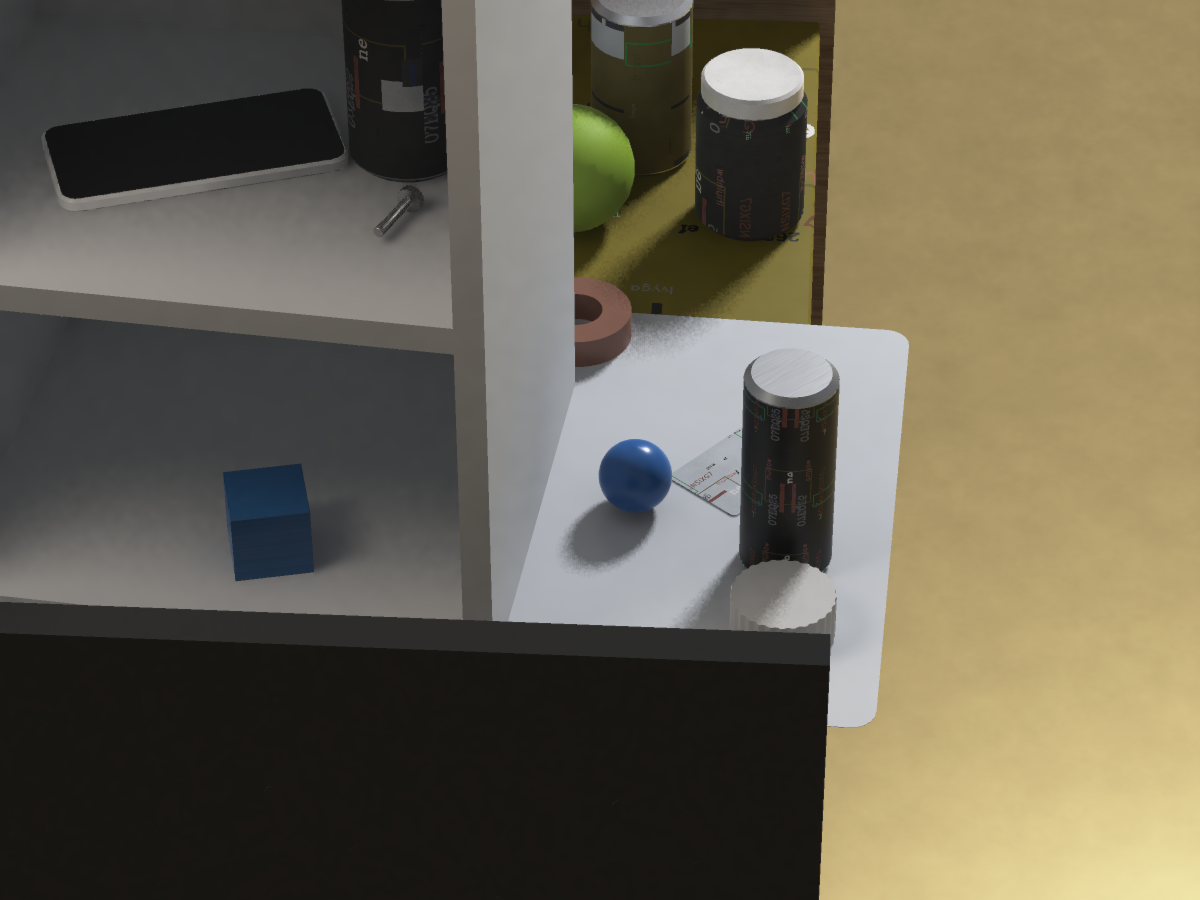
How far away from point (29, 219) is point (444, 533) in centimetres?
30.6

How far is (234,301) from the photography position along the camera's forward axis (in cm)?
193.8

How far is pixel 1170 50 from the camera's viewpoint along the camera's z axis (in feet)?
13.76

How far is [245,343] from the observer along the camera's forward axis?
7.456 ft

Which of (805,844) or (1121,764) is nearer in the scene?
(805,844)

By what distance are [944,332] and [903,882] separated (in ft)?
2.59

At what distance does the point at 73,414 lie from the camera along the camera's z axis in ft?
7.28

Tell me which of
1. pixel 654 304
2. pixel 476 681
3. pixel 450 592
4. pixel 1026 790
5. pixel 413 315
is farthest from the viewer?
pixel 1026 790

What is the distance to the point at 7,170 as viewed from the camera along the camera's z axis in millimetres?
2034

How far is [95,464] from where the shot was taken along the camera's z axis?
7.153 feet

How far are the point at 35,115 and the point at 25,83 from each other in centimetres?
3.4

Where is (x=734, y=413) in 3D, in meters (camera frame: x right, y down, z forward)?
(0.081, -0.022, 2.243)

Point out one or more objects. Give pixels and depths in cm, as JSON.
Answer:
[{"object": "cap", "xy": [783, 599], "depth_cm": 206.4}, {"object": "can", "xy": [788, 458], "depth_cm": 205.7}]

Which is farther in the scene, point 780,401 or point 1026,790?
point 1026,790

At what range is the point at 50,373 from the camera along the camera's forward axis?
2.25 m

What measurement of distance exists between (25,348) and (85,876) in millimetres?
613

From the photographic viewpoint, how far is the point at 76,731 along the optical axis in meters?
1.60

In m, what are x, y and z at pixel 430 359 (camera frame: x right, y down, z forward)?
(-0.103, -0.055, 2.259)
